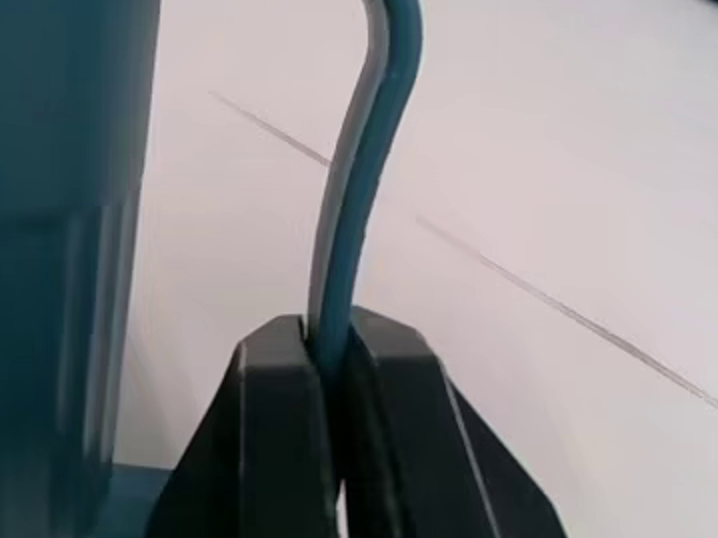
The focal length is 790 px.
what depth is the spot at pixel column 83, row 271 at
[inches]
About 2.9in
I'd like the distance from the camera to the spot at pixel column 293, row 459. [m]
About 0.063m
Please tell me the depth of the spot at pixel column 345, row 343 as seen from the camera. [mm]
About 80mm
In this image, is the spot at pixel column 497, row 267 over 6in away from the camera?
Yes
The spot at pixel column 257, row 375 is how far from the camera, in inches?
About 2.8in
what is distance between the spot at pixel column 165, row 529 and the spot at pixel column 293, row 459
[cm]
About 1.2cm
